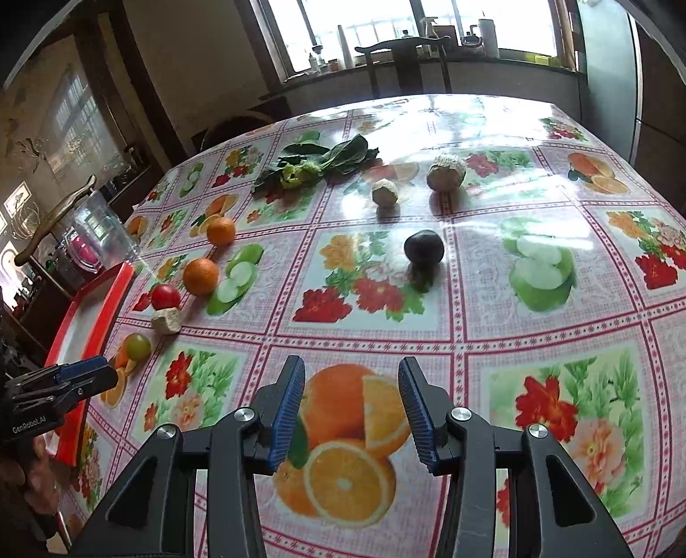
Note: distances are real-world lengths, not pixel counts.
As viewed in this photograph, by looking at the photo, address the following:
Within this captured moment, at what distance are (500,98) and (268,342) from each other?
49.8cm

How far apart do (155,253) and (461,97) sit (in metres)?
0.560

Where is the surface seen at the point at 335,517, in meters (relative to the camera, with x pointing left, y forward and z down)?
(0.004, 0.094, 0.115)

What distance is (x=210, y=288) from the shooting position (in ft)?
0.746

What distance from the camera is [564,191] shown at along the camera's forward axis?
0.183m

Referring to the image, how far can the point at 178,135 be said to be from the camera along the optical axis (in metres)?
1.437

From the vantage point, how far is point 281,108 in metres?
1.395

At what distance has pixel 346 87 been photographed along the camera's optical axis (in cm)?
120.8

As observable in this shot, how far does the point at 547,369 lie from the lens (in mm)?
107

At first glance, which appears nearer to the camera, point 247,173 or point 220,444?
point 220,444

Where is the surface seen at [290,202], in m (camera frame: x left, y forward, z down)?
(0.062, 0.306, -0.089)

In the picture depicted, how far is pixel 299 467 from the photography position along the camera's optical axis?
0.116 meters

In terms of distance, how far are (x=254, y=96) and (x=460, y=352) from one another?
1805 millimetres

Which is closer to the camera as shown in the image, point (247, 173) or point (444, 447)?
point (444, 447)

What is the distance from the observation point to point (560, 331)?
0.114 m

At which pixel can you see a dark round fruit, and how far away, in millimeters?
(423, 247), 176 millimeters

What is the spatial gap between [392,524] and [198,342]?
192 millimetres
